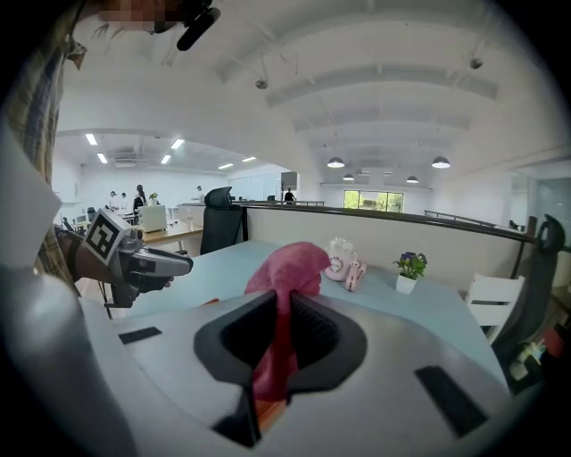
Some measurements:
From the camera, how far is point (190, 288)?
0.39 m.

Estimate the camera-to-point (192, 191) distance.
5.10 m.

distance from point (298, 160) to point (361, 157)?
2.65 m.

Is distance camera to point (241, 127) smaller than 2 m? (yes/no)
No.

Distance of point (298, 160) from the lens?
4.85 m.

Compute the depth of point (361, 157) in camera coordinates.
4.73 m.

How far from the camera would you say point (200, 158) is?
4.63 m.

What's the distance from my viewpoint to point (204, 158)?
4.72 m.

